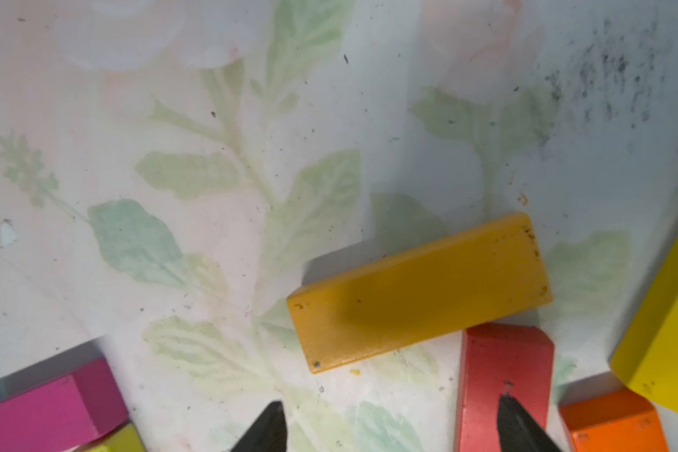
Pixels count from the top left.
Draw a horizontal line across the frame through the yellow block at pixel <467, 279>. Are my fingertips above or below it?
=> Below.
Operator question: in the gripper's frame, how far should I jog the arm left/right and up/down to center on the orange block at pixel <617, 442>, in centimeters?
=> Right 7.7 cm / down 3.0 cm.
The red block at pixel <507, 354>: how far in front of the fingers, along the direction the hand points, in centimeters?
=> 2.4 cm.
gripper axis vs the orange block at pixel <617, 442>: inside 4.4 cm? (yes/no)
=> No.
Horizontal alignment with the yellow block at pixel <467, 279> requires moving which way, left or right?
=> Right.
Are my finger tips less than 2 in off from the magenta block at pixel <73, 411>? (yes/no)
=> No.
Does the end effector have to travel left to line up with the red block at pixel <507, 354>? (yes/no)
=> No.
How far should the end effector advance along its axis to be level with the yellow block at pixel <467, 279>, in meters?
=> 0.033 m.
